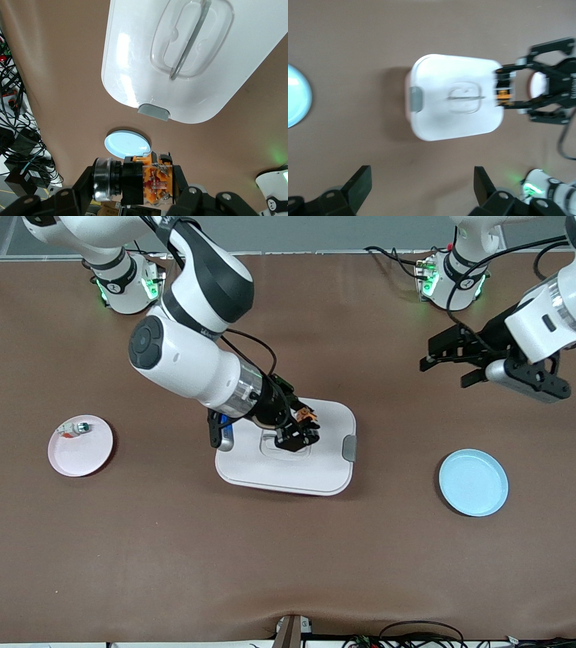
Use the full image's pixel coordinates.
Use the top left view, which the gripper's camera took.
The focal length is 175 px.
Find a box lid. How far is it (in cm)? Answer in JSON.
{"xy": [135, 67], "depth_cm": 29.2}
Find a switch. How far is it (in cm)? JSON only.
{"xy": [145, 181], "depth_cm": 13.5}
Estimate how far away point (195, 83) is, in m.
0.30
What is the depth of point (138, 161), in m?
0.14
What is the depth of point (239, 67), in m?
0.27
